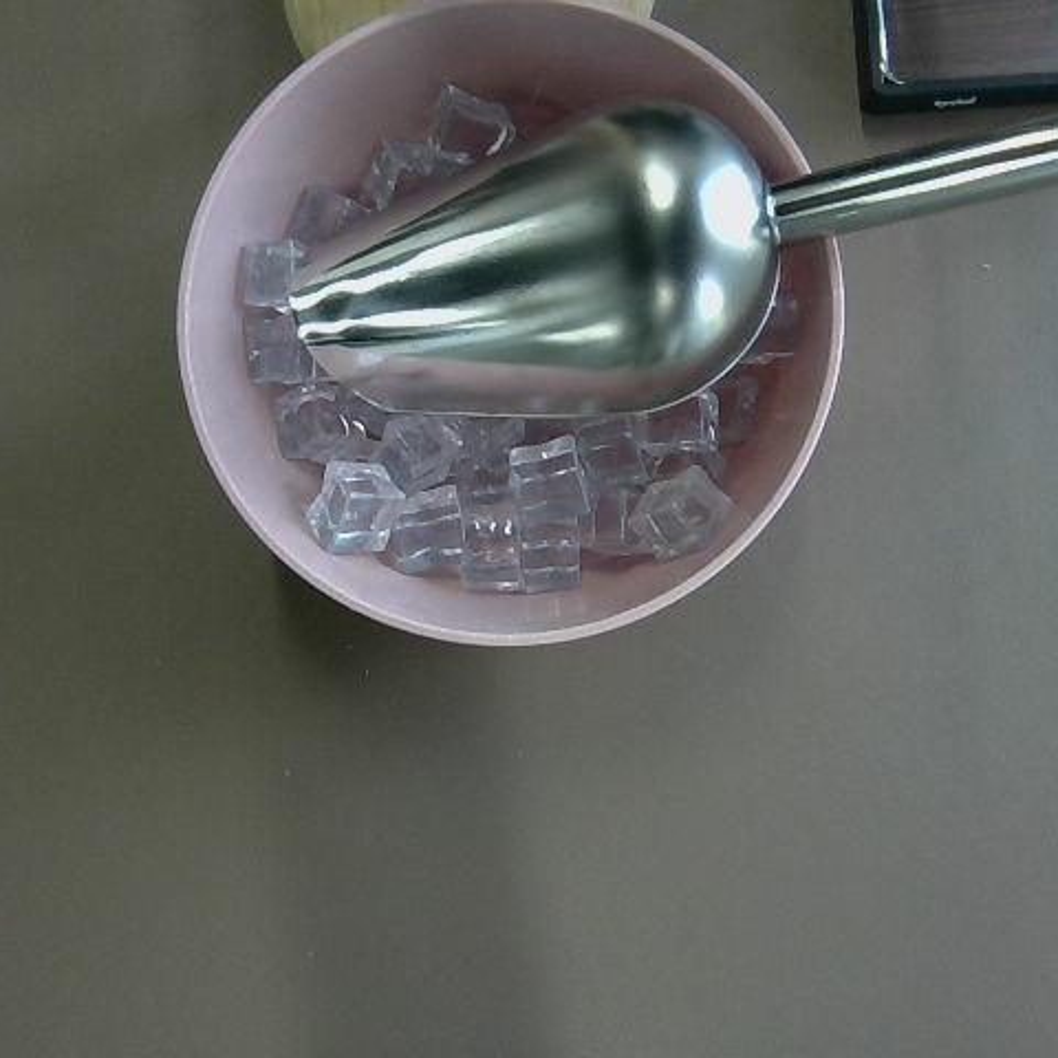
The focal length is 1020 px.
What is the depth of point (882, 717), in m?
0.390
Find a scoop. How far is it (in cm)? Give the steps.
Position in the image: (587, 274)
Opposite edges: (664, 101), (760, 324)
Span in the image = sqrt((760 - 664)^2 + (324 - 101)^2) = 243 px
True span ≈ 7.1 cm
Distance from the camera = focal length * true span / span in the image = 1020 * 7.1 / 243 = 29.8 cm
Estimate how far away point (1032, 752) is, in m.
0.387
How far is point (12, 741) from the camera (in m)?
0.400
